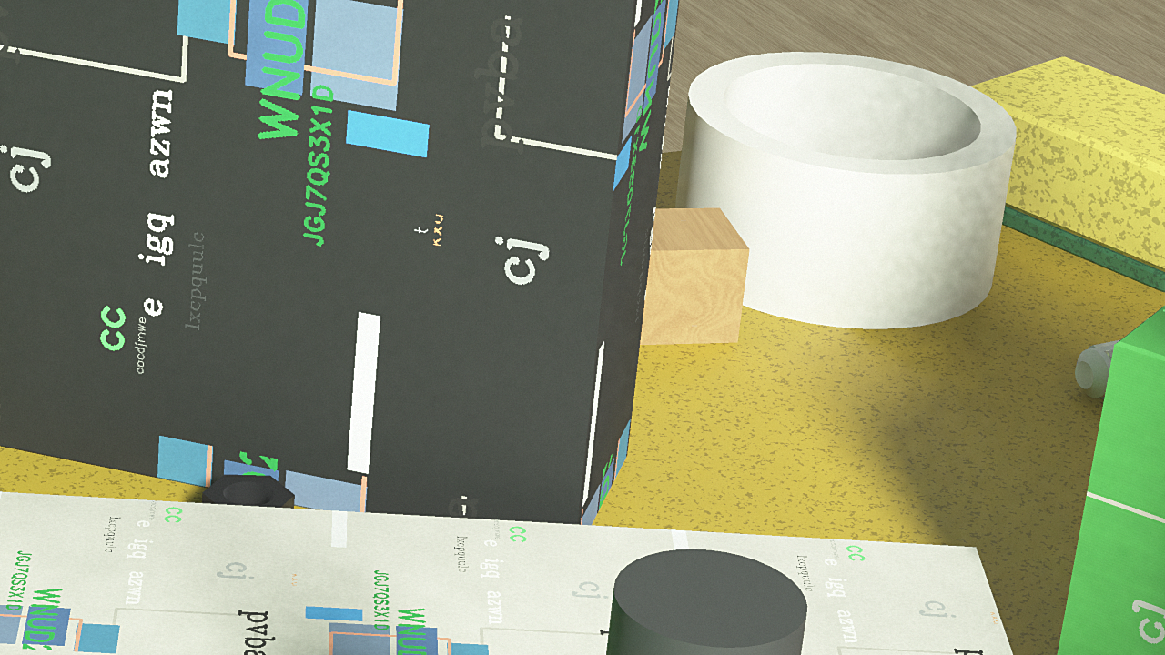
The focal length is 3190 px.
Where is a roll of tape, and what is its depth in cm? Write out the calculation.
Location: (845, 208)
Opposite edges: (680, 169), (1003, 212)
Span in pixels = √((1003 − 680)² + (212 − 169)²) = 326 px
True span ≈ 9.5 cm
Distance = focal length × true span / span in pixels = 3190 × 9.5 / 326 = 93.0 cm
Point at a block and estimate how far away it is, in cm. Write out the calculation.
Location: (693, 278)
Opposite edges: (689, 343), (704, 208)
Span in pixels = √((704 − 689)² + (343 − 208)²) = 136 px
True span ≈ 4.0 cm
Distance = focal length × true span / span in pixels = 3190 × 4.0 / 136 = 93.8 cm
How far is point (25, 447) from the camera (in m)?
0.796
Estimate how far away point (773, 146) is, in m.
0.904
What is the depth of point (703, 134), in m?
0.919
